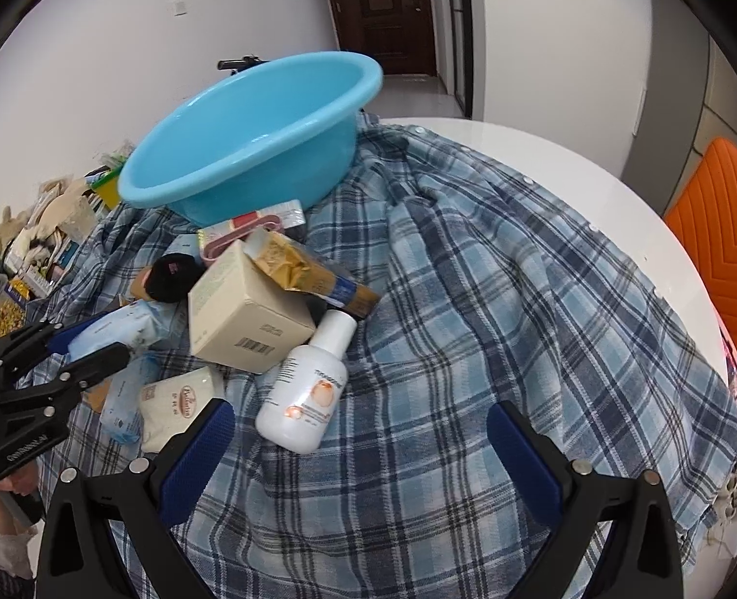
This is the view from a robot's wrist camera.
Operator: which is deeper the spot at pixel (279, 419) or the spot at pixel (438, 394)
Robot: spot at pixel (438, 394)
Operator: which is deeper the spot at pixel (194, 129) or the spot at pixel (504, 435)
Robot: spot at pixel (194, 129)
Operator: which is deeper the spot at pixel (489, 102) or the spot at pixel (361, 411)
Robot: spot at pixel (489, 102)
Operator: What's the range from the camera to the spot at pixel (522, 538)? [millimetres] A rough figure will do. Leave out the unit.
Robot: 109
Operator: How far apart, point to point, are the spot at pixel (489, 102) and the spot at pixel (504, 435)? [millimetres] A rough figure will do. Leave out the unit.
Robot: 1572
